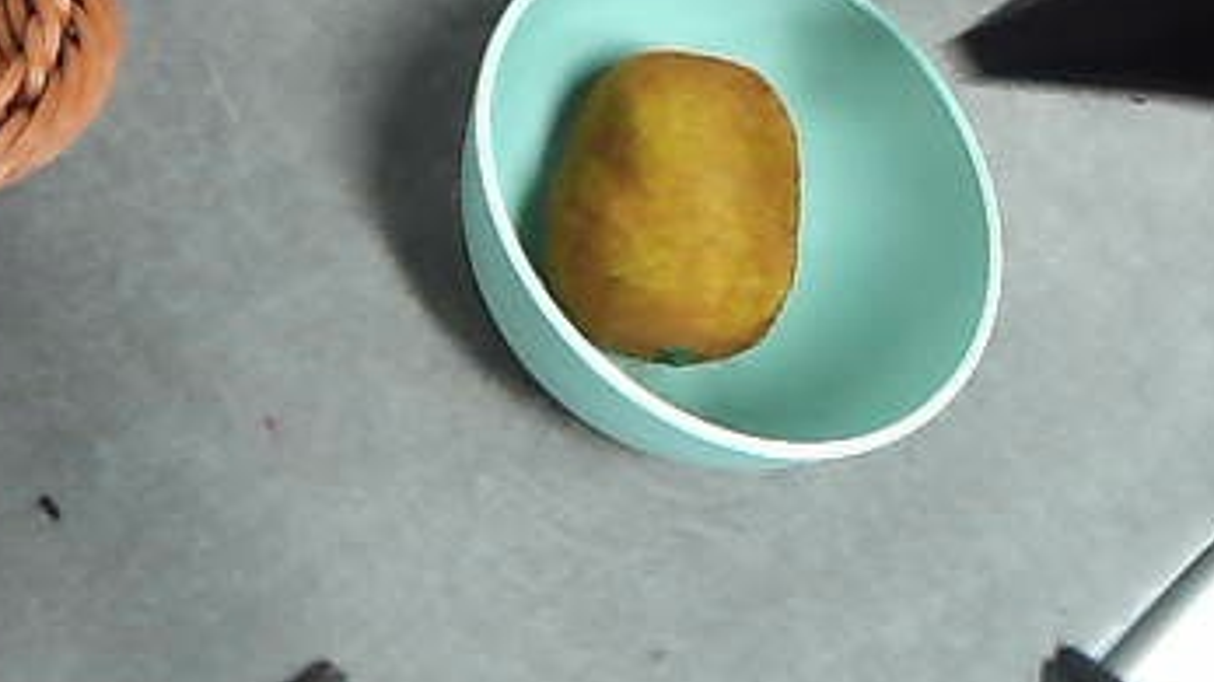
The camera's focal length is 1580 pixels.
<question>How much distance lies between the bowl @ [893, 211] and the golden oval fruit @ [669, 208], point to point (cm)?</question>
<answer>6.9 cm</answer>
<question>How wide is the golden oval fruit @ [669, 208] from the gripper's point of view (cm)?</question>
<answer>5.6 cm</answer>
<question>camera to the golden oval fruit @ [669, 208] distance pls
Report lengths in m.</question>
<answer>0.327 m</answer>
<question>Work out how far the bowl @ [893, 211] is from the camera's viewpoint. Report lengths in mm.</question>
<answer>372 mm</answer>
